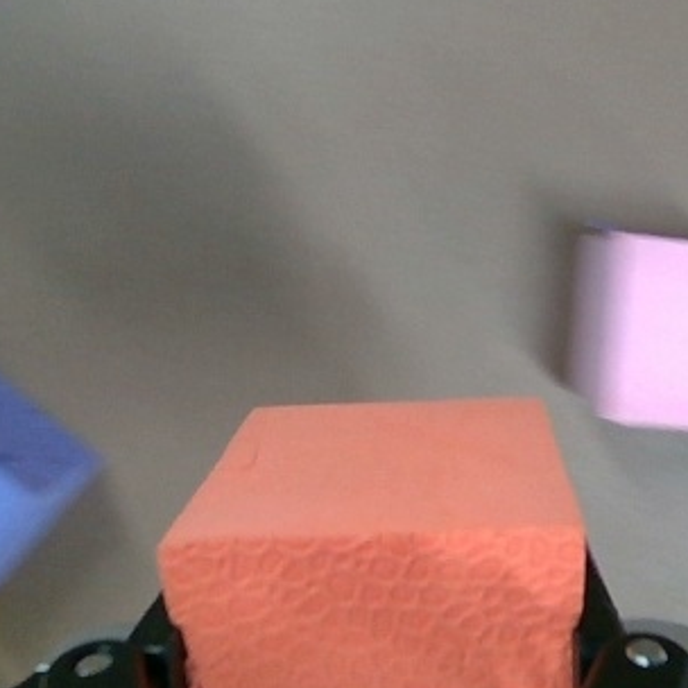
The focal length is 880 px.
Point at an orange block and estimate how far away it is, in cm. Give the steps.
Position in the image: (372, 569)
Edges: (164, 592), (580, 592)
Size in the image = 580 - 164 = 416 px
Actual size ~ 5.8 cm
Distance = focal length * actual size / size in the image = 880 * 5.8 / 416 = 12.3 cm
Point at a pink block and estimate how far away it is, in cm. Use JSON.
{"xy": [684, 338], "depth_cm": 29.2}
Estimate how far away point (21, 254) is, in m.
0.343
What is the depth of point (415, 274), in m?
0.349
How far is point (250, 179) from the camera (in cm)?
34.7
